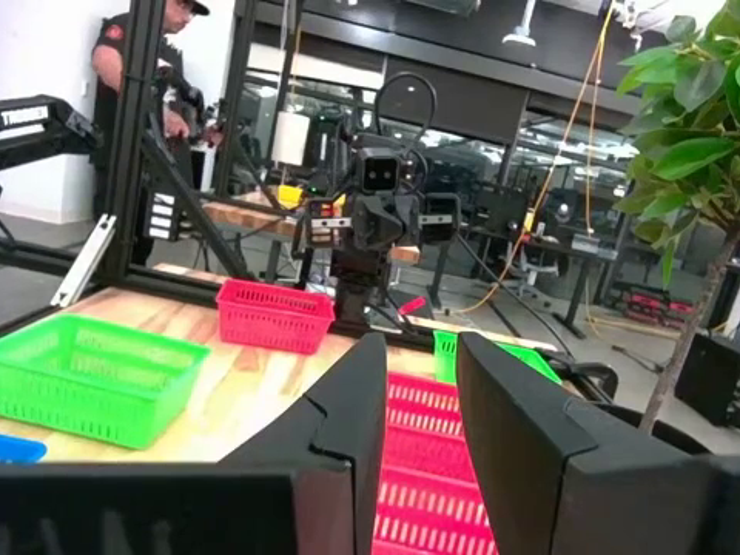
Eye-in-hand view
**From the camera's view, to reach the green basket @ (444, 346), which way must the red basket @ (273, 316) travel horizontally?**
Right.

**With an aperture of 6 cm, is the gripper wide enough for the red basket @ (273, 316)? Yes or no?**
No.

